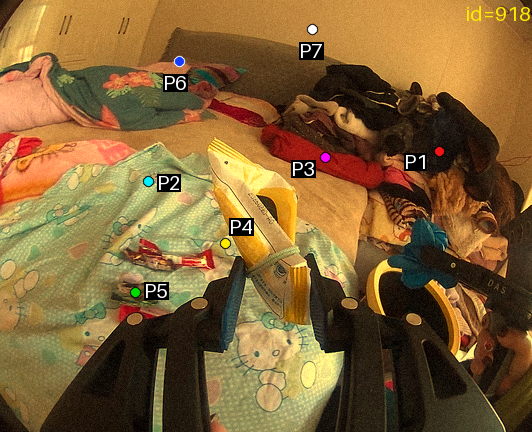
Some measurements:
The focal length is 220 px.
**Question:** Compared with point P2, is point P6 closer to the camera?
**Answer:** nope

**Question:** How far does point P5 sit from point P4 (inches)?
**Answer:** 6.7 inches

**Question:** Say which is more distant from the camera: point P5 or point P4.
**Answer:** point P4

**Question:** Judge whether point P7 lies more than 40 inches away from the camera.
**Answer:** yep

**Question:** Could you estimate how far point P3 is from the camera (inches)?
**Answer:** 31.4 inches

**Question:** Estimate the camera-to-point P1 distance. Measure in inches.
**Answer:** 25.9 inches

